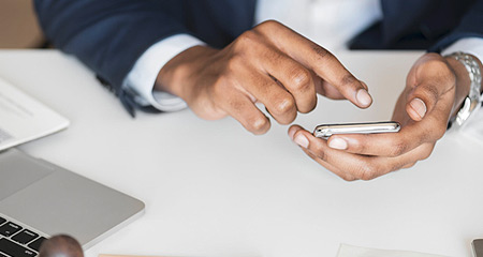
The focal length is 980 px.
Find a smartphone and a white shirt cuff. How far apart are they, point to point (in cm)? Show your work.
Smartphone: at (355, 129), depth ≈ 74.5 cm
White shirt cuff: at (152, 69), depth ≈ 91.7 cm
Gap in the image plane ≈ 17.9 cm
Depth gap = 91.7 - 74.5 = 17.2 cm
Distance = √(gap in the image plane² + depth gap²) = √(17.9² + 17.2²) = 24.8 cm
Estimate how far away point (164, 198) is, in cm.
77.6
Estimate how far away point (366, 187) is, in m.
0.793
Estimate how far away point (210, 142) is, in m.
0.849
